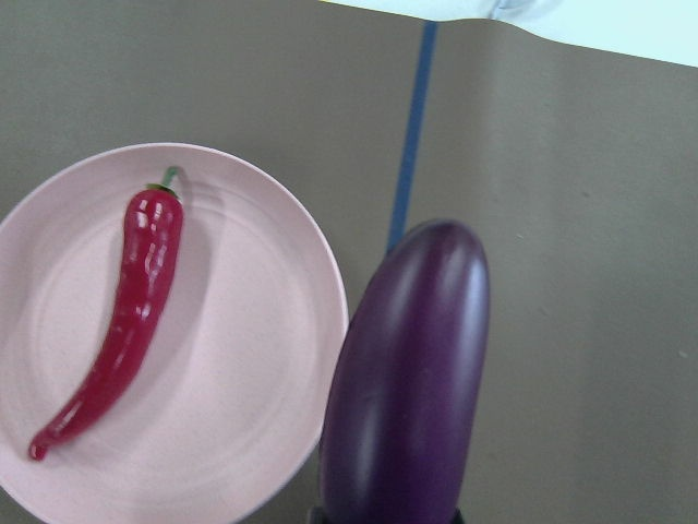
How much farther into the scene does the chili at (135,294) lie than the spot at (464,334)?
16.8cm.

Need depth of the eggplant at (408,382) from the camera.
12.2cm.

Can you tell how far the spot at (216,60) is from the camera?
37.1cm.

Could you tell me how far apart the eggplant at (408,382) and the chili at (135,294) really are?
22.6cm.

How much farther into the scene does the spot at (301,350) lie than the spot at (361,491)?
19.0cm.

What's the depth of the spot at (516,490) in this frame?
29.5cm.

Say the depth of the spot at (25,174).
35.1cm.

